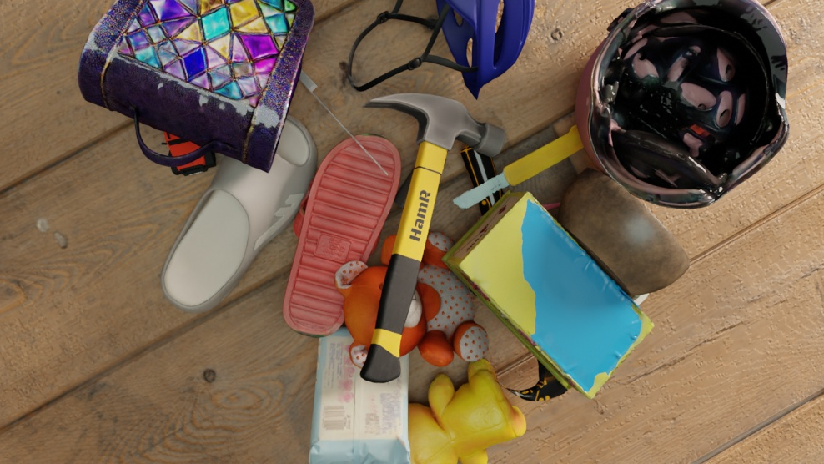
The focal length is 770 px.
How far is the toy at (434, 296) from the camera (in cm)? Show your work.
Opposite edges: (336, 271), (488, 349)
Actual size parallel to the image plane: about 19.6 cm
Size in pixels = sqrt((488 - 336)^2 + (349 - 271)^2) = 171 px
Distance from the camera = focal length * actual size / size in pixels = 770 * 19.6 / 171 = 88.3 cm
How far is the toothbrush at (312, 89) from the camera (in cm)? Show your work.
Opposite edges: (300, 74), (388, 173)
Actual size parallel to the image plane: about 15.3 cm
Size in pixels = sqrt((388 - 300)^2 + (173 - 74)^2) = 132 px
Distance from the camera = focal length * actual size / size in pixels = 770 * 15.3 / 132 = 89.2 cm
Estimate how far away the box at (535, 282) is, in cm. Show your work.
Opposite edges: (479, 218), (620, 363)
Actual size parallel to the image plane: about 23.0 cm
Size in pixels = sqrt((620 - 479)^2 + (363 - 218)^2) = 202 px
Distance from the camera = focal length * actual size / size in pixels = 770 * 23.0 / 202 = 87.7 cm
